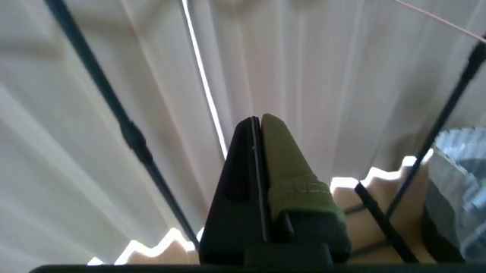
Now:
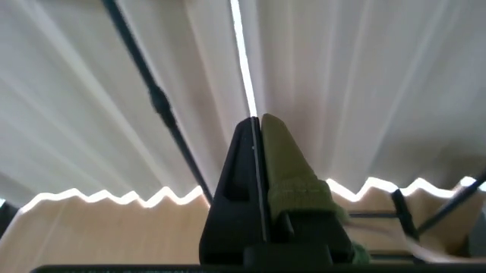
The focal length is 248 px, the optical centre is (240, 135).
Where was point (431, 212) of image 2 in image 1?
[391, 195]
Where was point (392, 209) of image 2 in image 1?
[360, 202]
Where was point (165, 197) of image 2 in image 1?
[134, 252]
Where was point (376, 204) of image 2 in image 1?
[345, 201]
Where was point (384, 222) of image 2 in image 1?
[358, 216]
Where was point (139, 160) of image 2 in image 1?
[98, 218]
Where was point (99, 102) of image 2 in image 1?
[45, 160]
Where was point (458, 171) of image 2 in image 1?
[400, 154]
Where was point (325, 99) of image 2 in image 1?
[285, 110]
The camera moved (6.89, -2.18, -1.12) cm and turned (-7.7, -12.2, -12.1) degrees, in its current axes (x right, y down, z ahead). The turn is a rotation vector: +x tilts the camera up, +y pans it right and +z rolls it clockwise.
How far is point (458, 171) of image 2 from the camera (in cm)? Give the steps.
In image 1: (400, 154)
Lens distortion: small
Corrected for the turn = (400, 154) rotated by (7.7, 12.2, 12.1) degrees = (479, 166)
Shift in x = 479 - 458 = 21 px
Pixels from centre = 479 - 240 = 239 px
Depth = (focal length * move right - pixels from centre * move ahead) / shift = (248 * 6.89 - 239 * (-1.12)) / 21 = (1708.72 - (-267.68)) / 21 = 1976.4 / 21 = 94.1 cm
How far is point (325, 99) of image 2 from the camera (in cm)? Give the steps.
In image 1: (285, 110)
Lens distortion: small
Corrected for the turn = (285, 110) rotated by (7.7, 12.2, 12.1) degrees = (352, 90)
Shift in x = 352 - 325 = 27 px
Pixels from centre = 352 - 240 = 112 px
Depth = (focal length * move right - pixels from centre * move ahead) / shift = (248 * 6.89 - 112 * (-1.12)) / 27 = (1708.72 - (-125.44)) / 27 = 1834.16 / 27 = 67.9 cm
